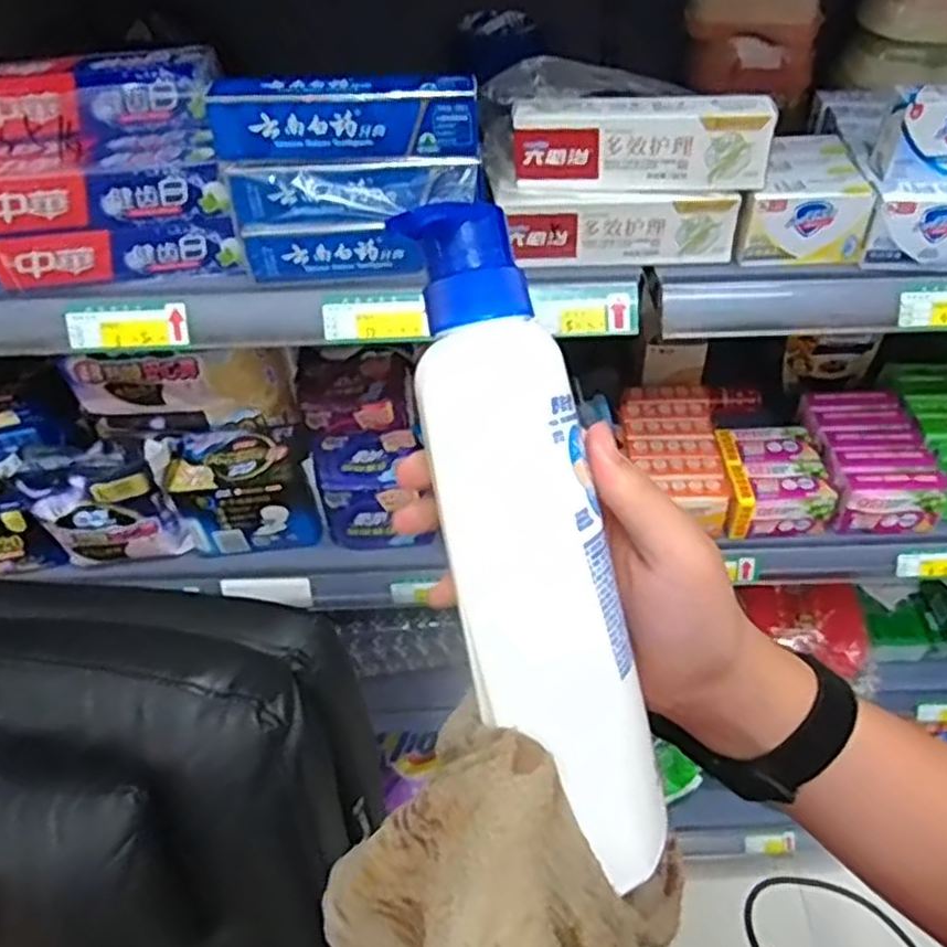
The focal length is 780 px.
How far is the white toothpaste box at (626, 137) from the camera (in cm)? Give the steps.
Endpoints: (510, 143), (771, 143)
Real span ~ 19.8 cm
Apparent span = 771 - 510 = 261 px
Distance from the camera = focal length * real span / apparent span = 780 * 19.8 / 261 = 59.2 cm
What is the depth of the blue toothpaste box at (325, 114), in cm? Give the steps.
Endpoints: (207, 122), (477, 115)
Real span ~ 19.3 cm
Apparent span = sqrt((477 - 207)**2 + (122 - 115)**2) = 270 px
Distance from the camera = focal length * real span / apparent span = 780 * 19.3 / 270 = 55.8 cm
